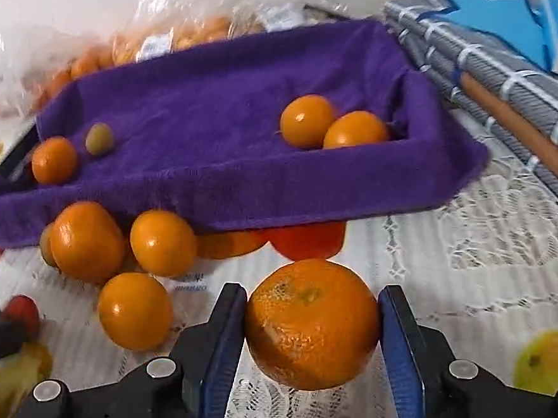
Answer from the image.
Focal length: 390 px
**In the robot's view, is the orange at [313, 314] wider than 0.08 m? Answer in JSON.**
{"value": false}

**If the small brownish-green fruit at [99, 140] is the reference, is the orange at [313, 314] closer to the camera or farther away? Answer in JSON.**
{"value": "closer"}

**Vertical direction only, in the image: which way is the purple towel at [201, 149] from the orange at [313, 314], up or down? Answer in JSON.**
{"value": "up"}

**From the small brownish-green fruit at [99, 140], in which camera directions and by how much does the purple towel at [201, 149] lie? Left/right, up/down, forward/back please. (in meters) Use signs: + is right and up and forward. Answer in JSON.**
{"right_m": 0.090, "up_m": -0.011, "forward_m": -0.011}

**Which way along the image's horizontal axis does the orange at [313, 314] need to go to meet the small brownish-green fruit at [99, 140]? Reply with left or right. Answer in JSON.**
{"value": "left"}

